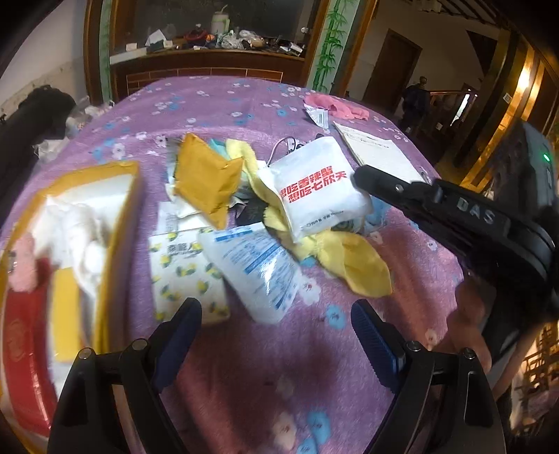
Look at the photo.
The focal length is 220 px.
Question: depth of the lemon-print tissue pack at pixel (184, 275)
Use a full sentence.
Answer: Seen from the camera, the lemon-print tissue pack at pixel (184, 275) lies at a depth of 142 mm.

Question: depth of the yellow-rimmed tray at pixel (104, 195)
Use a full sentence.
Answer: Seen from the camera, the yellow-rimmed tray at pixel (104, 195) lies at a depth of 195 mm.

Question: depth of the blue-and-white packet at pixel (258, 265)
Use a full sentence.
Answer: Seen from the camera, the blue-and-white packet at pixel (258, 265) lies at a depth of 151 mm.

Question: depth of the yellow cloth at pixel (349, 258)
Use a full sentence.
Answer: Seen from the camera, the yellow cloth at pixel (349, 258) lies at a depth of 195 mm.

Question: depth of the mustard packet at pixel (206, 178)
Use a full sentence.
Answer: Seen from the camera, the mustard packet at pixel (206, 178) lies at a depth of 167 mm.

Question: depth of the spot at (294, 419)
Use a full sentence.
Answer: Seen from the camera, the spot at (294, 419) lies at a depth of 112 mm.

